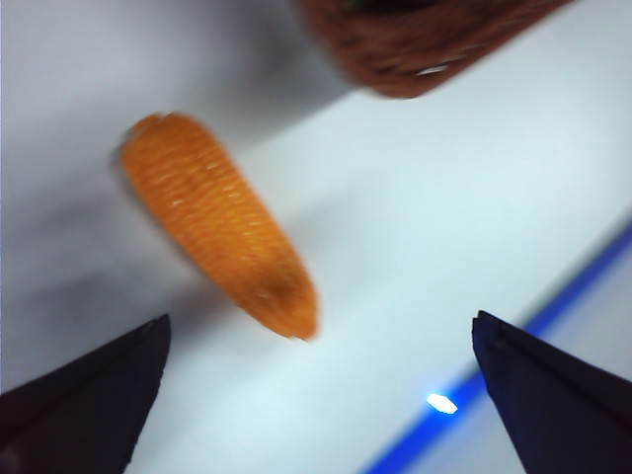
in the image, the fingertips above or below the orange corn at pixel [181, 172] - Below
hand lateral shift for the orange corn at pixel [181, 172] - Left: 6.4 cm
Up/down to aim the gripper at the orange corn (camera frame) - Up
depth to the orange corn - 20.1 cm
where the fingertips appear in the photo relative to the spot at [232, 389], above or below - Above
